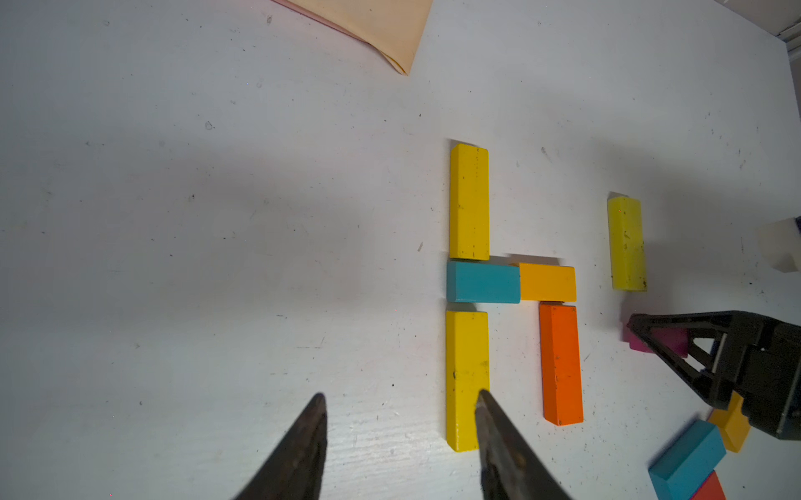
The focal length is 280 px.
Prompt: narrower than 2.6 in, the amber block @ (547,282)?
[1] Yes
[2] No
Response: 1

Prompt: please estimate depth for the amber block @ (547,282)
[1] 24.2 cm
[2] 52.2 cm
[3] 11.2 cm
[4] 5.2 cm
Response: 1

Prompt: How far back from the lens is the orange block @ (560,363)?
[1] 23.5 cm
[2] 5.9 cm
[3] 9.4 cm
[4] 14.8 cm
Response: 1

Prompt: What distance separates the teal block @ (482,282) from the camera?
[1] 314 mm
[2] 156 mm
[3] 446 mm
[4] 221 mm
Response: 4

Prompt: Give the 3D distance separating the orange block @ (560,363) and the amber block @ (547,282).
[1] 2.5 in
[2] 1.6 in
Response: 1

